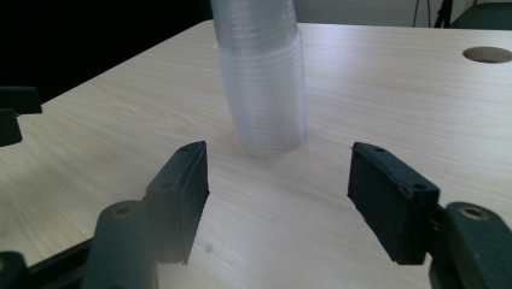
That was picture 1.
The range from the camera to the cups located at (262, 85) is 7.8 inches.
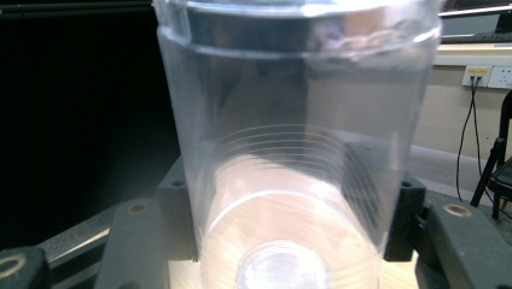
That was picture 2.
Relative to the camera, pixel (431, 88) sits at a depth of 49.3 inches.
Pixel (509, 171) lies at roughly 33.7 inches from the camera.
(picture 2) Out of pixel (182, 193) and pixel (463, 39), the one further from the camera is pixel (463, 39).
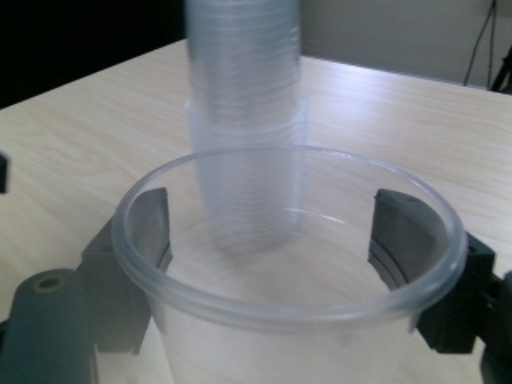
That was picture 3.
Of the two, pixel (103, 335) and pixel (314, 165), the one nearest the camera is pixel (103, 335).
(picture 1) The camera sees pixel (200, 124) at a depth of 11.9 inches.
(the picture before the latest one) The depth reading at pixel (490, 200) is 47.8 inches.
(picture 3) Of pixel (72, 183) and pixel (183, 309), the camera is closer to pixel (183, 309).
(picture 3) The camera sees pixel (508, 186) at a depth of 10.9 inches.
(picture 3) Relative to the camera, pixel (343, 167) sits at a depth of 4.9 inches.
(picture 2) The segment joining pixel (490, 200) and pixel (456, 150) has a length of 10.6 inches.
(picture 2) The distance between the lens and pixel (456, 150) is 49.8 inches.
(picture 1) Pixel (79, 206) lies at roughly 9.2 inches from the camera.
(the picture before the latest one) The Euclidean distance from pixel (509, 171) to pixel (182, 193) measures 45.6 inches.
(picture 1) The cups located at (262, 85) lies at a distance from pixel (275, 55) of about 0.9 inches.
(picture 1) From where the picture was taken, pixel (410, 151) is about 8.8 inches away.
